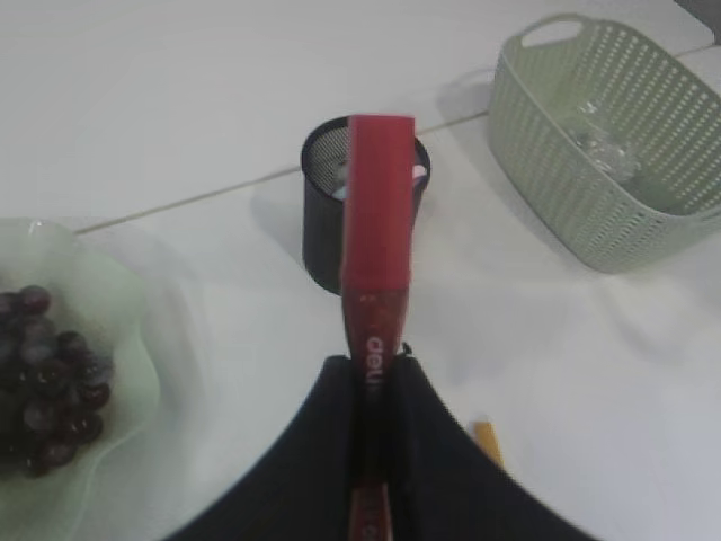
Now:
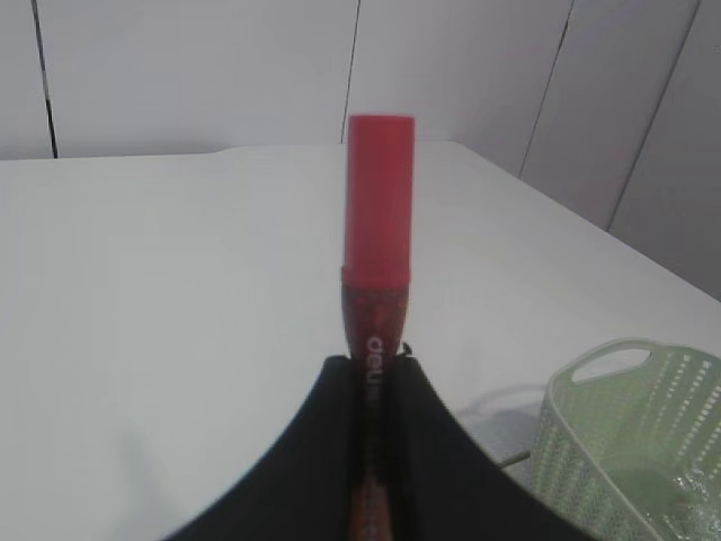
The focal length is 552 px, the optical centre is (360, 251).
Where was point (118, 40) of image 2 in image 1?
out of view
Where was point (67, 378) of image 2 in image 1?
[164, 68]
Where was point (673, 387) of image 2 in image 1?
[598, 51]
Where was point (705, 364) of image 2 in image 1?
[622, 33]
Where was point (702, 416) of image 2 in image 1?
[616, 72]
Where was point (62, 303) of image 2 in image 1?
[139, 16]
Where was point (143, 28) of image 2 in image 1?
out of view
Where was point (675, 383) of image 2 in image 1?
[600, 49]
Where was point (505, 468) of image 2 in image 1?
[475, 117]
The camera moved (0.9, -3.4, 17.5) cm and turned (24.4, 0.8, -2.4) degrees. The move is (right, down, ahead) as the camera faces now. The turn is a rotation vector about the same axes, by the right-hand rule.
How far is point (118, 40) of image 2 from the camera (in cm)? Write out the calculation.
Same point in image 1: out of view, so can't triangulate
Depth ≈ 67.3 cm
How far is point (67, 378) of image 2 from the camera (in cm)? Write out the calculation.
Same point in image 1: (164, 68)
Lens distortion: small
Corrected for the turn = (164, 68) rotated by (-24.4, -0.8, 2.4) degrees = (168, 301)
Parallax in x = 168 - 67 = 101 px
Pixels from centre = 168 - 360 = -192 px
Depth = (focal length * move right - pixels from centre * move ahead) / parallax = (552 * 0.9 - (-192) * 17.5) / 101 = (496.8 - (-3360)) / 101 = 3856.8 / 101 = 38.2 cm
